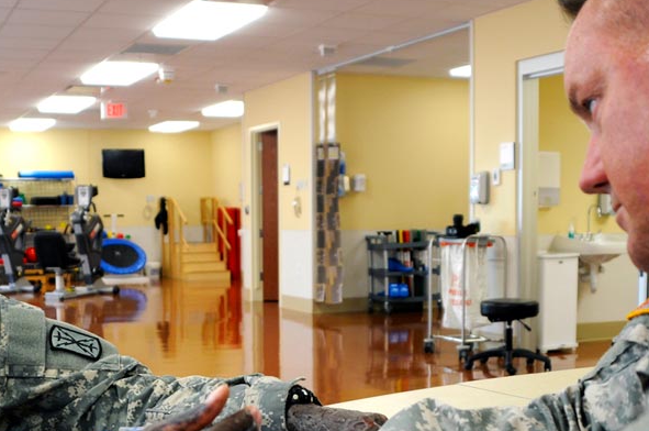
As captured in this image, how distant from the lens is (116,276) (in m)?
15.2

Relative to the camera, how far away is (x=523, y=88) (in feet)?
23.2

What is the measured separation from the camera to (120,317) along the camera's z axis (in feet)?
31.4

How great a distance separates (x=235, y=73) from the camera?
33.5 ft

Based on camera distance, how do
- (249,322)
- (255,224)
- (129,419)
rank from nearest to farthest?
(129,419) < (249,322) < (255,224)

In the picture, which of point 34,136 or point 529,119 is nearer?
point 529,119

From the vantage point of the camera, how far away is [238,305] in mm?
10919

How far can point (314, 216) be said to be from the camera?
9890 mm

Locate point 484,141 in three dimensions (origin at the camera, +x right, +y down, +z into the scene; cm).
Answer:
(134, -61, 744)

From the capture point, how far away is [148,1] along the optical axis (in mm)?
6821

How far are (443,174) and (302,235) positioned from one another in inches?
77.6

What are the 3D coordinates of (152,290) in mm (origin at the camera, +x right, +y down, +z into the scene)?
(-2736, 1192, 13441)

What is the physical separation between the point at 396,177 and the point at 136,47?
3.50 m

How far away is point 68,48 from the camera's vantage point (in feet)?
28.3

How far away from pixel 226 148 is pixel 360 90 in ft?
23.6

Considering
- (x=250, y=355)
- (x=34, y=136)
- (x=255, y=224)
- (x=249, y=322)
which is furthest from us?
(x=34, y=136)

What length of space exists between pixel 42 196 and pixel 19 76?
19.8 ft

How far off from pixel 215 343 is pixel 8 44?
3.59m

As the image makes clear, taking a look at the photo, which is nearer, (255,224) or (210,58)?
(210,58)

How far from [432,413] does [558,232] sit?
677cm

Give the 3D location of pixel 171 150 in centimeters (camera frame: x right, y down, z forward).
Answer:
(-306, -129, 1725)

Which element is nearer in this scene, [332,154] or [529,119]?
[529,119]

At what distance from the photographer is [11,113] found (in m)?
13.6
